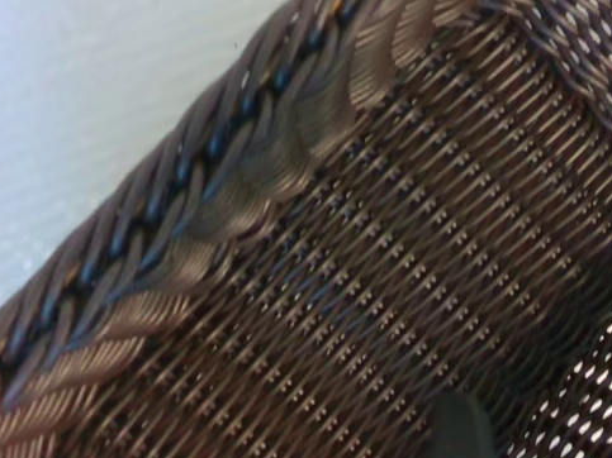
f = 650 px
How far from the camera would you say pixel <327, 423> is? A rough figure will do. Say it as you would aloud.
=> Twenty-three centimetres.
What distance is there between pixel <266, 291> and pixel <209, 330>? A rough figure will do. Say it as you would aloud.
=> Two centimetres.
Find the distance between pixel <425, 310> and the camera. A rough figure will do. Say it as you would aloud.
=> Twenty-three centimetres.
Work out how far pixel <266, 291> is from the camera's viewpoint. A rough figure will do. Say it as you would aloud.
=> Twenty-two centimetres.
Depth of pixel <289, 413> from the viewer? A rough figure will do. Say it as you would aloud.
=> Twenty-three centimetres.
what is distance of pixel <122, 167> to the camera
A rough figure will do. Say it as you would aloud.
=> Twenty-one centimetres.
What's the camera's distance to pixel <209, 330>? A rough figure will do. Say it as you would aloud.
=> Twenty-two centimetres.
